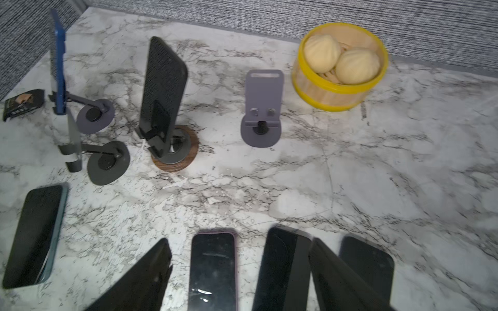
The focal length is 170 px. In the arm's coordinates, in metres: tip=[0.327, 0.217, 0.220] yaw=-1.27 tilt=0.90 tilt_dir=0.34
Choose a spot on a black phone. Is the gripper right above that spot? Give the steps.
Black phone: at (372, 263)
Going straight down, the gripper lands at: (249, 241)
Offset right in the image: about 0.181 m
Offset up in the image: about -0.027 m
Image right, in the arm's axes = (cos(yaw), sin(yaw)) = (cos(-1.27), sin(-1.27)) = (0.296, -0.955)
Image up, in the arm's axes = (-sin(yaw), cos(yaw)) = (0.955, 0.296)
Move = offset right * image right + offset up * image up = 0.181 * (0.296, -0.955) + (-0.027) * (0.955, 0.296) = (0.028, -0.181) m
New position = tip + move = (0.327, 0.217) + (0.028, -0.181) = (0.355, 0.036) m
Length of the move = sqrt(0.028^2 + (-0.181)^2) = 0.183 m
Lined up (within 0.02 m)? 0.183 >= 0.02, so no
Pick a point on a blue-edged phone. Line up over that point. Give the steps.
Blue-edged phone: at (57, 33)
Going straight down, the gripper lands at: (249, 241)
Offset right in the image: about -0.274 m
Offset up in the image: about 0.256 m
Image right, in the arm's axes = (cos(yaw), sin(yaw)) = (cos(-1.27), sin(-1.27)) = (0.296, -0.955)
Image up, in the arm's axes = (-sin(yaw), cos(yaw)) = (0.955, 0.296)
Move = offset right * image right + offset up * image up = -0.274 * (0.296, -0.955) + 0.256 * (0.955, 0.296) = (0.163, 0.337) m
New position = tip + move = (0.327, 0.217) + (0.163, 0.337) = (0.490, 0.554) m
Length of the move = sqrt(0.163^2 + 0.337^2) = 0.374 m
Already lined up (within 0.02 m)? 0.374 >= 0.02, so no
